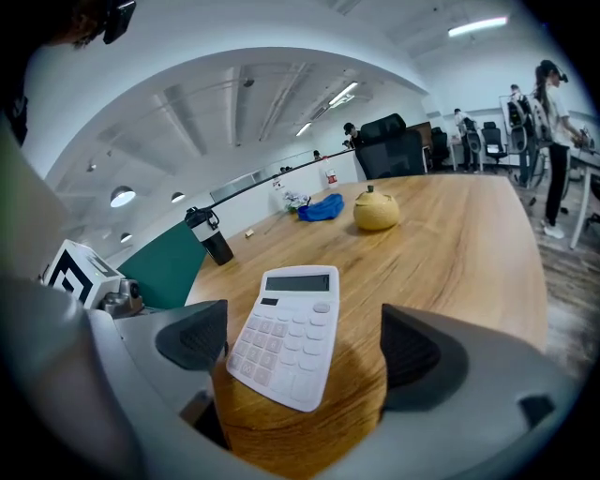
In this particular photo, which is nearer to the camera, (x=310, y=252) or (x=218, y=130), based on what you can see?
(x=310, y=252)

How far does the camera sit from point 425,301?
0.377 ft

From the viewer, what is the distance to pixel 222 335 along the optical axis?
0.070m

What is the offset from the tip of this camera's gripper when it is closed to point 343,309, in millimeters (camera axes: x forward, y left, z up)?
(47, -57, -34)

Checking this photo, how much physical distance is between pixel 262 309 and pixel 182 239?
83.0cm

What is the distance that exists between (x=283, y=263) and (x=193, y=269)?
0.771 meters

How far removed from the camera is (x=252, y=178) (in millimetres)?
5826

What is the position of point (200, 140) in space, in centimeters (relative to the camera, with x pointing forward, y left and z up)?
(370.5, 350.3, 335.8)

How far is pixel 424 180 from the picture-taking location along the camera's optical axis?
16.76 inches

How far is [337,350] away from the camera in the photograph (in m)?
0.114

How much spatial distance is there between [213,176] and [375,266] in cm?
669.9

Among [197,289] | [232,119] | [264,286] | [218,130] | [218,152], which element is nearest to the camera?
[264,286]

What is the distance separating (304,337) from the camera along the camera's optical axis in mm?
118

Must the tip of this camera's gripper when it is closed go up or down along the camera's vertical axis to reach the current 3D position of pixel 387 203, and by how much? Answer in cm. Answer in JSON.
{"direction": "up", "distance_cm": 11.7}

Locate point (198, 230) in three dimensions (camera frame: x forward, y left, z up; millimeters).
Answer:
(375, 313, 20)

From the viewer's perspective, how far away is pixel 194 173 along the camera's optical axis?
15.479ft

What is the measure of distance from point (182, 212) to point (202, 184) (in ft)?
4.963

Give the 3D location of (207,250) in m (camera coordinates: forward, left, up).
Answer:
(0.420, 0.312, -0.047)

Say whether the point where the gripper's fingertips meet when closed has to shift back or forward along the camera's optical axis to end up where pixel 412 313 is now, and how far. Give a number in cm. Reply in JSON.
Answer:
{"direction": "back", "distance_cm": 5.0}

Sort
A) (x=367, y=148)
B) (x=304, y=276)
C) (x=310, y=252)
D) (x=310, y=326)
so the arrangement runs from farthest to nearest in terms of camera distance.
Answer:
(x=367, y=148) > (x=310, y=252) > (x=304, y=276) > (x=310, y=326)

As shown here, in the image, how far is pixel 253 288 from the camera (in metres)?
0.259

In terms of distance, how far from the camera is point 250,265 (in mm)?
351

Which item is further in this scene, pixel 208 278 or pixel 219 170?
pixel 219 170

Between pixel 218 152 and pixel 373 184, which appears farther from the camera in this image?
pixel 218 152

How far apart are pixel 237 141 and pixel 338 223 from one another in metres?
6.593

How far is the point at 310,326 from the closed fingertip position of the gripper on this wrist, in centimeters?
4.3

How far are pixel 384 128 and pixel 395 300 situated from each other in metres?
1.184
